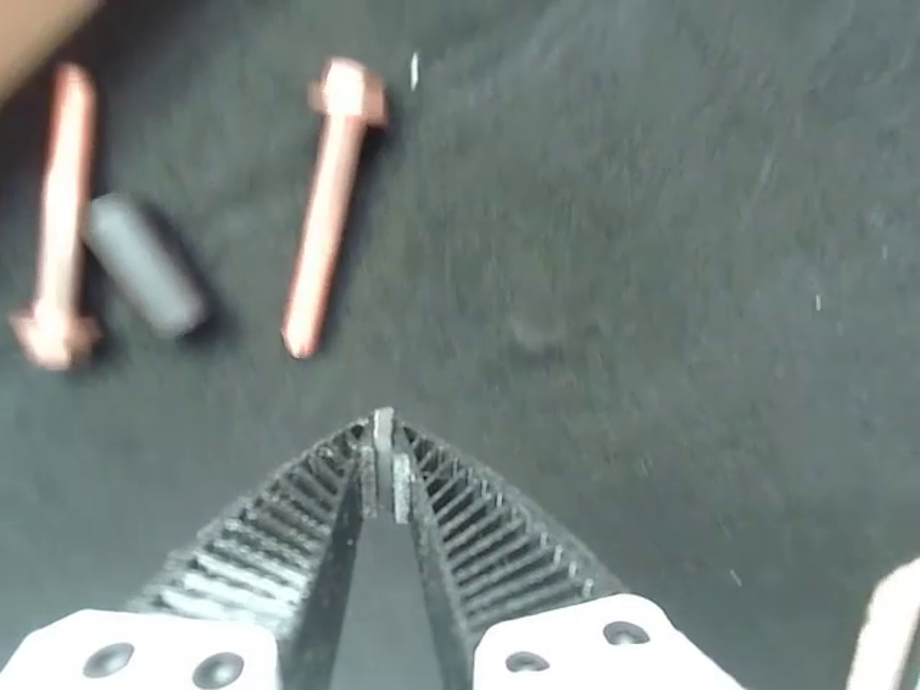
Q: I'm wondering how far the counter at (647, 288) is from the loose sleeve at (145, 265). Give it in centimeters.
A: 13.5
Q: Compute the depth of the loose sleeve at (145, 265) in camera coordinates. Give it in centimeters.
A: 17.3
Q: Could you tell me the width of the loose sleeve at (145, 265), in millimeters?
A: 19
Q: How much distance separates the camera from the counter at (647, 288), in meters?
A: 0.179
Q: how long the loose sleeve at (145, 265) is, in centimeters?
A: 4.2
